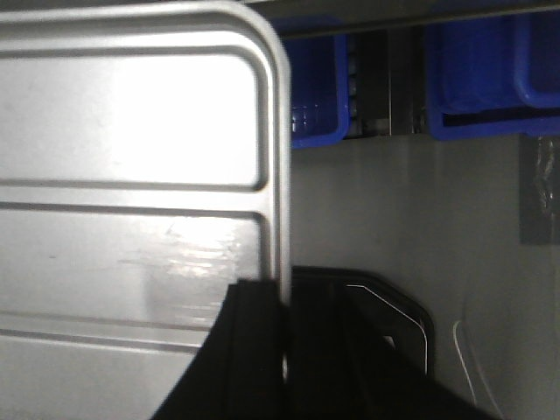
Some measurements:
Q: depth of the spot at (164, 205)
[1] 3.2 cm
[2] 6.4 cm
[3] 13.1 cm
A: [3] 13.1 cm
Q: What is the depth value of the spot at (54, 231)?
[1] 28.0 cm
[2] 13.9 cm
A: [2] 13.9 cm
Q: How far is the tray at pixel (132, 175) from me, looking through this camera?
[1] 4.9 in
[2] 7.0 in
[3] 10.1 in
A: [1] 4.9 in
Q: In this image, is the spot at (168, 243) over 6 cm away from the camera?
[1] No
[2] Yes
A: [2] Yes
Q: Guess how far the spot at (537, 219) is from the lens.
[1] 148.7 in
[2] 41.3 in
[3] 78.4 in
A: [2] 41.3 in
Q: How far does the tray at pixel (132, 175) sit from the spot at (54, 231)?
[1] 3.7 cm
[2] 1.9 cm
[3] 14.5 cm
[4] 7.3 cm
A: [1] 3.7 cm
